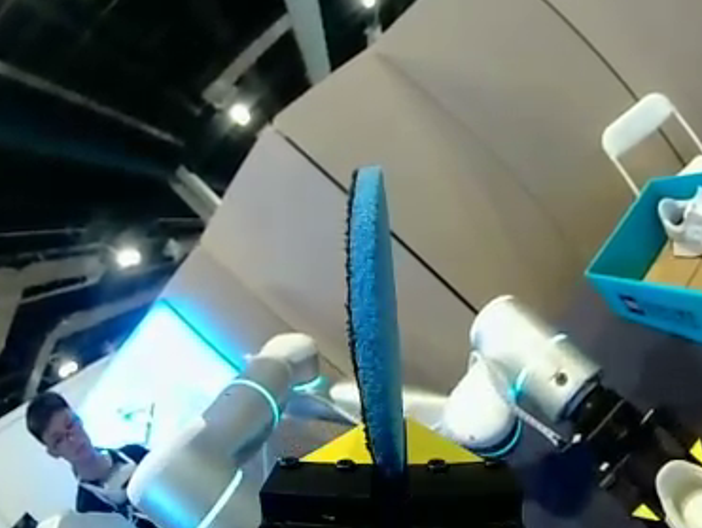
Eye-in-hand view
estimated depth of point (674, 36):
1.28 m
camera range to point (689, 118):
1.44 m
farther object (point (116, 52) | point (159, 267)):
point (159, 267)
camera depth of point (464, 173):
1.79 m
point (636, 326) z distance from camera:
0.65 m
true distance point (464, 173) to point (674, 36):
1.42 m
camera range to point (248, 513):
0.36 m
